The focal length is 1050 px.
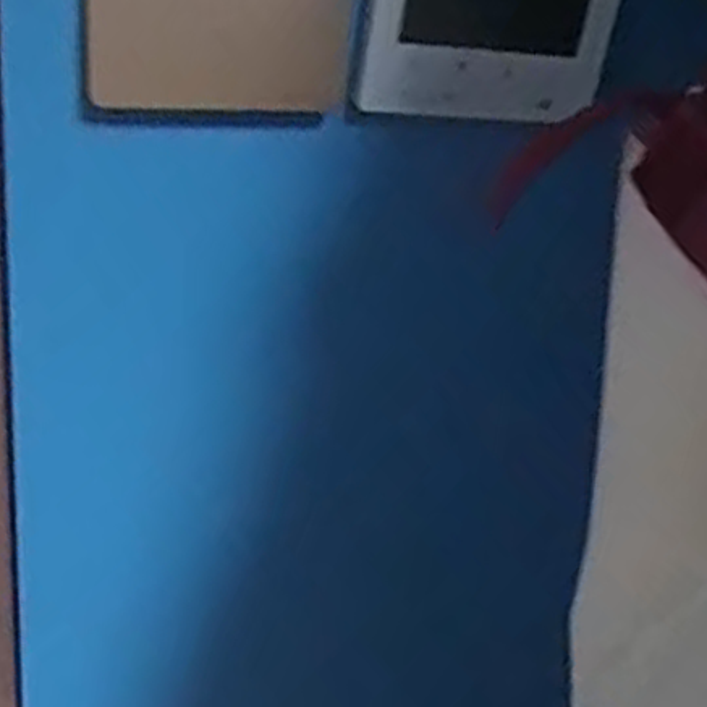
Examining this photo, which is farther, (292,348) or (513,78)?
(292,348)

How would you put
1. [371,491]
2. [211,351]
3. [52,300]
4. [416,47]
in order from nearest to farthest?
[416,47] < [52,300] < [211,351] < [371,491]

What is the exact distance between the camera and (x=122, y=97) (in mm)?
325

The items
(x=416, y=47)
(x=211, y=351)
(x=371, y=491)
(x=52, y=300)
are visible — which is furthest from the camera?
(x=371, y=491)

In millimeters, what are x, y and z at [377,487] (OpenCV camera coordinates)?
(12, 65, 516)

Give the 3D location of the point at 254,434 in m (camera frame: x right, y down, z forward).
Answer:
(-0.045, 0.037, 0.479)

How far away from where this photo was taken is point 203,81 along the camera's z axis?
335 mm

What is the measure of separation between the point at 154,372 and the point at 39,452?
5.7 centimetres

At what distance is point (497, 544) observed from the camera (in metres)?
0.55

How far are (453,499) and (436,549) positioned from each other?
33mm

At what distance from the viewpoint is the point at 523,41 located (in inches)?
14.12

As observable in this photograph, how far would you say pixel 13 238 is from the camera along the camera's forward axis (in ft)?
1.18

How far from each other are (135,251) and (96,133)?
53 millimetres

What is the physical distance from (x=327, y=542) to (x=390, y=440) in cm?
6.6

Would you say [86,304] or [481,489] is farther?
[481,489]

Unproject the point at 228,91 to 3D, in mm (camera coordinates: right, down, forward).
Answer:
(-41, -86, 342)

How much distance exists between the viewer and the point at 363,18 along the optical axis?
34.3 cm

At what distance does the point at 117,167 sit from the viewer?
0.36 meters

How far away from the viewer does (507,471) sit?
528mm

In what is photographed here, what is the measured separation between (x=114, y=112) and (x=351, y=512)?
25.9 centimetres

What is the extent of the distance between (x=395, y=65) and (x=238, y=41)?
54 mm

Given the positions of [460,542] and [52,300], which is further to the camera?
[460,542]

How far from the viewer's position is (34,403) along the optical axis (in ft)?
1.35
